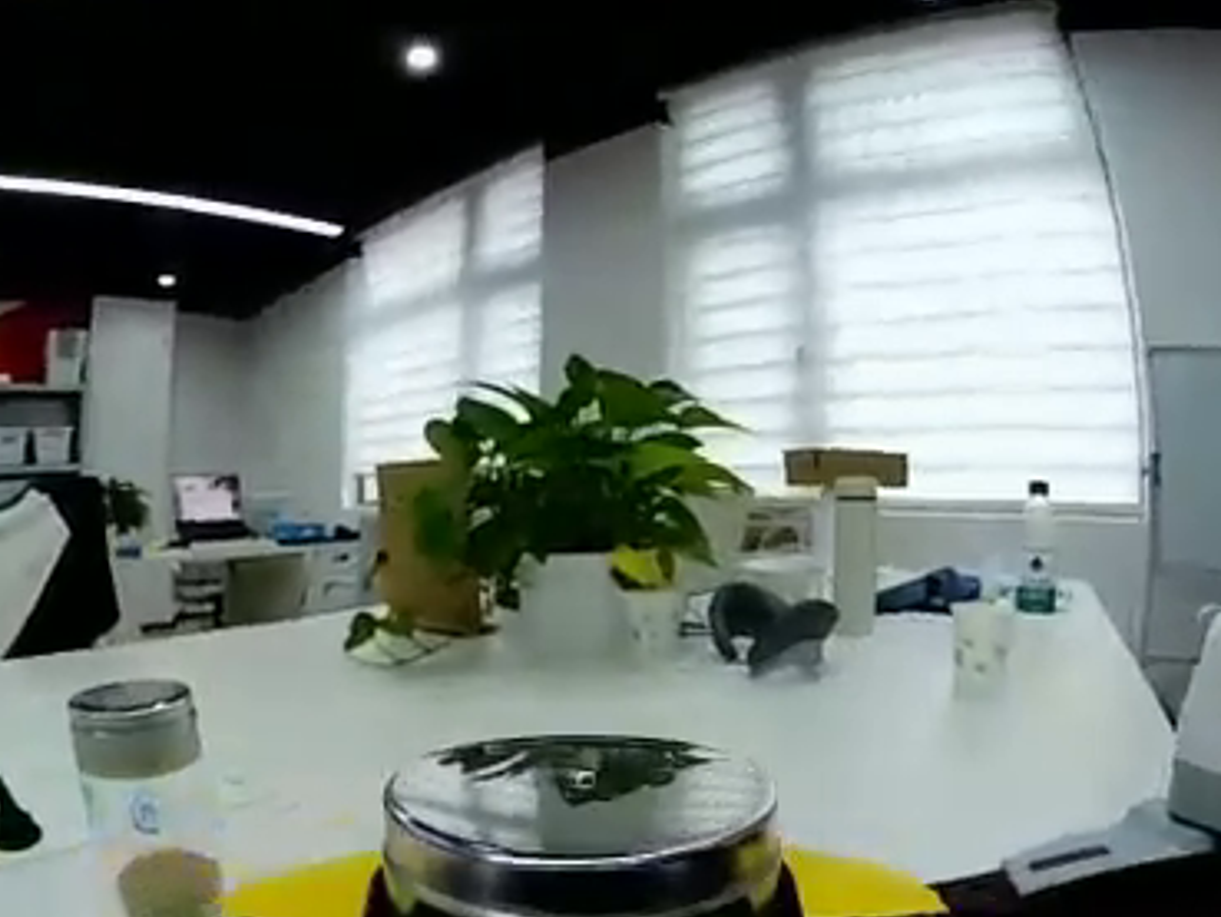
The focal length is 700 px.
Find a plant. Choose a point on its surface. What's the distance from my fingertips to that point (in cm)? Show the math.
Where the fingertips would meet: pixel (574, 822), depth ≈ 12.4 cm
Plant: pixel (590, 468), depth ≈ 78.1 cm
Forward = object depth - fingertip depth = 78.1 - 12.4 = 65.7 cm
Right of the fingertips ≈ 0.5 cm
Down from the fingertips ≈ -14.6 cm
Straight-line distance = √(forward² + right² + down²) = √(65.7² + 0.5² + (-14.6)²) = 67.3 cm
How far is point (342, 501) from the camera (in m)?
4.134
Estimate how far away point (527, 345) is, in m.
3.102
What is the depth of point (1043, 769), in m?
0.414
